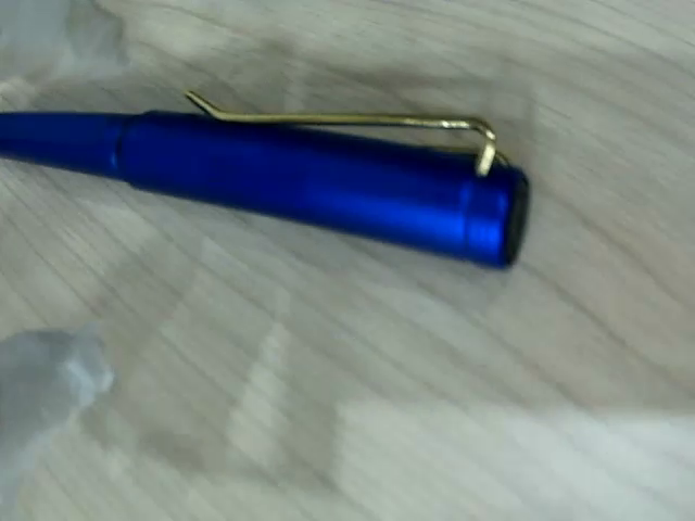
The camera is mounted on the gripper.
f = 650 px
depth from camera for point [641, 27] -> about 5.5 cm
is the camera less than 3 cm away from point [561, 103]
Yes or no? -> no
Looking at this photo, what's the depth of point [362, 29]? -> about 6.8 cm
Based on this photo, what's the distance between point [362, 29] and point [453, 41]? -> about 1.1 cm
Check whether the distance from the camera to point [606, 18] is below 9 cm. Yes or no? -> yes
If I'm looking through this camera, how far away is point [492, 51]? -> about 6.2 cm
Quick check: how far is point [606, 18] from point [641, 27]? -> about 0.4 cm
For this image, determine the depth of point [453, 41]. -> about 6.3 cm
